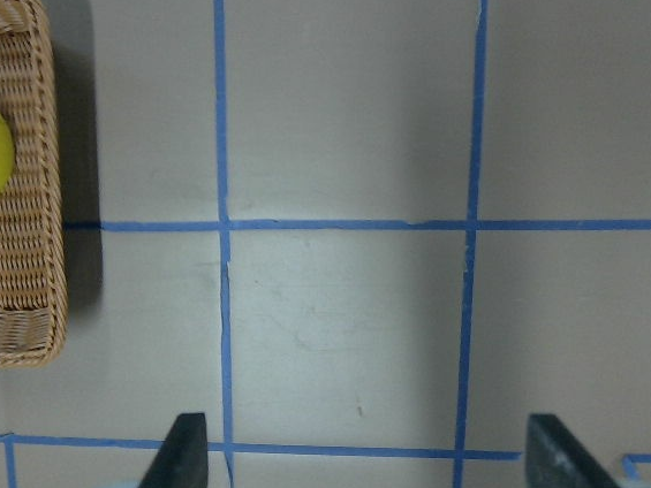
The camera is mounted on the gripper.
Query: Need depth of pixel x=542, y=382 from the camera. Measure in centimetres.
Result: 53.8 cm
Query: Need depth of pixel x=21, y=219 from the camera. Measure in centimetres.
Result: 53.2 cm
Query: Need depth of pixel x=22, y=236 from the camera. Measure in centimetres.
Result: 53.5 cm
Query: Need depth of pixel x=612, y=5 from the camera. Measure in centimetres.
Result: 47.6 cm
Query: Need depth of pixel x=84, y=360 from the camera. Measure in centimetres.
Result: 55.9 cm
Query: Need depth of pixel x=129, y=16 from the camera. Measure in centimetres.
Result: 49.8 cm
